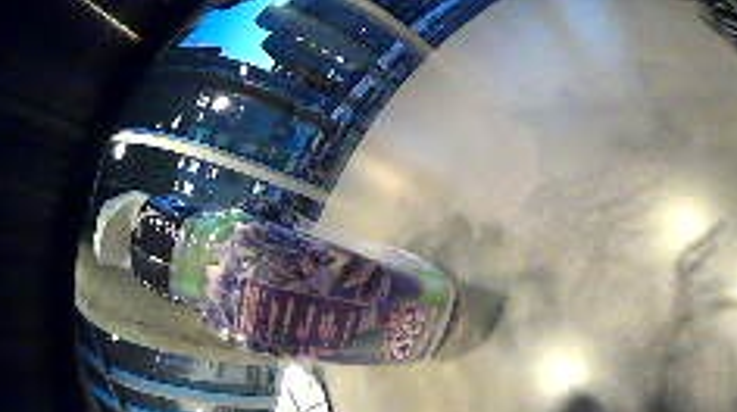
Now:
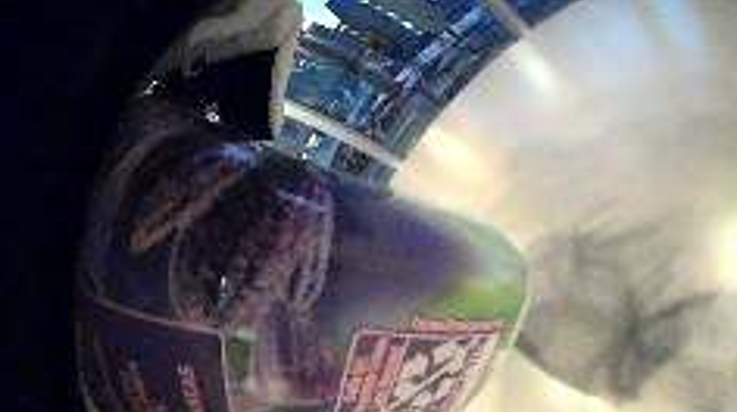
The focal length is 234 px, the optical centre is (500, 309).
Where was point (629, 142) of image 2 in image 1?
[428, 160]
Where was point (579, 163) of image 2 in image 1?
[404, 184]
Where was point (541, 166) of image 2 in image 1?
[389, 192]
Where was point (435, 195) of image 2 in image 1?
[342, 225]
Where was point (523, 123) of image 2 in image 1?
[386, 162]
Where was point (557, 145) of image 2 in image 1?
[398, 175]
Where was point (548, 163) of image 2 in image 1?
[392, 189]
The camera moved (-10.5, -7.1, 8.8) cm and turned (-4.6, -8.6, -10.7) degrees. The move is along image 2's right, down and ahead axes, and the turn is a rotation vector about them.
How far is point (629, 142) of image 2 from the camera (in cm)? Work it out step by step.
In image 1: (428, 160)
Lens distortion: too large to triangulate
Depth by eye ≈ 13.2 cm
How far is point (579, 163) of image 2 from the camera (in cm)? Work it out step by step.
In image 1: (404, 184)
Lens distortion: too large to triangulate
Depth by eye ≈ 15.6 cm
